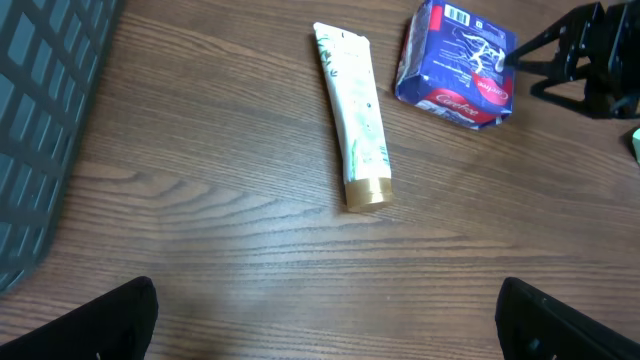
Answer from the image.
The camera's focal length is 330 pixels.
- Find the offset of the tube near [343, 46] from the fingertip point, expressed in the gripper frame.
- 2.4 centimeters to the right; 4.8 centimeters up; 31.5 centimeters forward
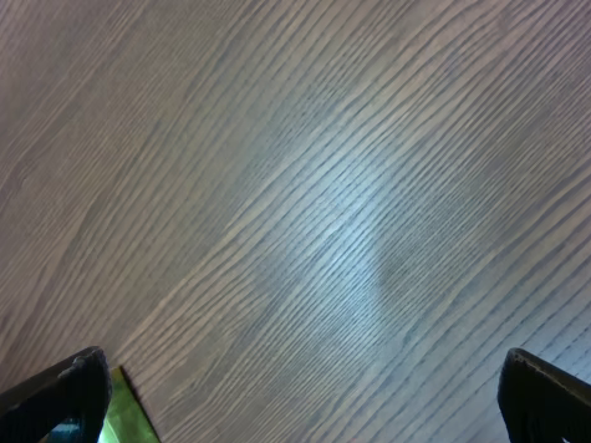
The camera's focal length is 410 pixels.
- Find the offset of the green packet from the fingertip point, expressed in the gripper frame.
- 17.4 centimeters to the left; 26.2 centimeters down; 19.0 centimeters forward
